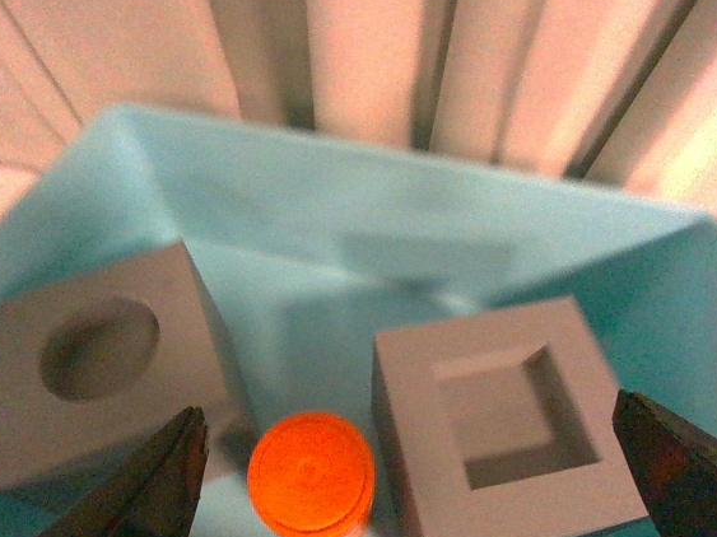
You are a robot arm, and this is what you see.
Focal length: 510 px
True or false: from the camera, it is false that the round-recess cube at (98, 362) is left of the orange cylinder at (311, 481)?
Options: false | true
false
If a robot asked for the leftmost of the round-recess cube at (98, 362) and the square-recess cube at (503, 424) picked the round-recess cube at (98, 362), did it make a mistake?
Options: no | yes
no
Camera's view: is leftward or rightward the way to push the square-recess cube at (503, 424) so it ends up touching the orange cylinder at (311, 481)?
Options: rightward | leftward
leftward
